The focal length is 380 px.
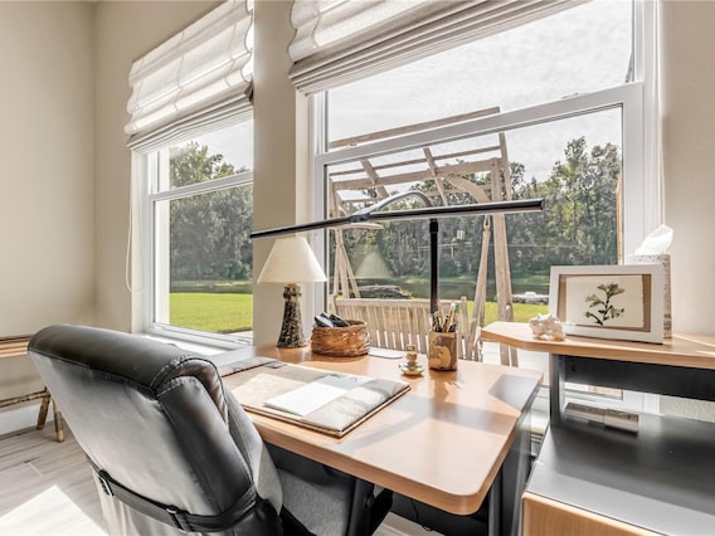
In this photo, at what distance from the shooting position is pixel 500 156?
1.31 meters

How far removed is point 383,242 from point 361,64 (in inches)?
26.6

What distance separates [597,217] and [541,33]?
2.06 ft

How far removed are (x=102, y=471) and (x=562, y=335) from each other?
102 cm

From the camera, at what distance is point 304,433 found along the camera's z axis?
714 mm

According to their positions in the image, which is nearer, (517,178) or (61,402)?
(61,402)

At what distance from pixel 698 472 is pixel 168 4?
3059mm

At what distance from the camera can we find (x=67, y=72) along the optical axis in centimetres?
269

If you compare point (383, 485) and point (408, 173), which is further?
point (408, 173)

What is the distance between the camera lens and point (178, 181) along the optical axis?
2.47 metres

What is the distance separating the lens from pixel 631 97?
107cm

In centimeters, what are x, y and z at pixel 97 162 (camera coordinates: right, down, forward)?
(-193, -78, 282)

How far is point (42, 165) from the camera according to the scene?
8.45 ft

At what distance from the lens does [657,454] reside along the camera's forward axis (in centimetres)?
73

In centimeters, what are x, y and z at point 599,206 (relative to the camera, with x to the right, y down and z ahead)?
(72, -18, 115)

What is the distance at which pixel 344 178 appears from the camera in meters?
1.67

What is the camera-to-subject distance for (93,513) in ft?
5.32

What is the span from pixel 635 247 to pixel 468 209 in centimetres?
48

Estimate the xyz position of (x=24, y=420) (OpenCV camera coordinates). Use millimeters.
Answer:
(-2196, 1008, 2497)

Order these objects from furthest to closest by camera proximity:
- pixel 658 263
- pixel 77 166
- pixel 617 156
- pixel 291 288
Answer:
1. pixel 77 166
2. pixel 291 288
3. pixel 617 156
4. pixel 658 263

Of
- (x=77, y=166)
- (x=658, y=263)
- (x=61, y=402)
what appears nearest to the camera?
(x=61, y=402)

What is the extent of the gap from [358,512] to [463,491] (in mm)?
340

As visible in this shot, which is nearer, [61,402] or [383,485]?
[383,485]
